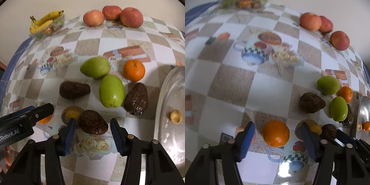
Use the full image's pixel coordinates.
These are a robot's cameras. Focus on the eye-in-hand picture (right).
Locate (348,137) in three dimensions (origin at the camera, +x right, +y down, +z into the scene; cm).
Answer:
(13.4, 8.0, 12.0)

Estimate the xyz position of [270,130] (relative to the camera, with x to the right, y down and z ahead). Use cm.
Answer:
(-0.8, 4.4, 10.2)

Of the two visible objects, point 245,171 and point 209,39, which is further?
point 209,39

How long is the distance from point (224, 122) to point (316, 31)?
0.372m

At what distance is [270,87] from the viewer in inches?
5.82

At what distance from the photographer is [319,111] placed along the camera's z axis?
163 mm

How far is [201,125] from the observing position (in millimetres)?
97

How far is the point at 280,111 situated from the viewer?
14.0cm

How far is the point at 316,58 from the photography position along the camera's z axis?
7.79 inches

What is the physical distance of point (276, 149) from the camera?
0.120m

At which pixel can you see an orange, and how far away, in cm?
(276, 133), 10.0 cm

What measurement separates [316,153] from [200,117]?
0.156m

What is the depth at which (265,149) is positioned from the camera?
0.379ft

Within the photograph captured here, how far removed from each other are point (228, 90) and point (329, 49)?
0.294 metres

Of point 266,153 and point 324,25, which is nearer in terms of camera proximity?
point 266,153

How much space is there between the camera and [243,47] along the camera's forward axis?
155mm

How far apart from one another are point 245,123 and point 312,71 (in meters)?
0.162

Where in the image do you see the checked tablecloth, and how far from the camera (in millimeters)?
(227, 86), 128 millimeters
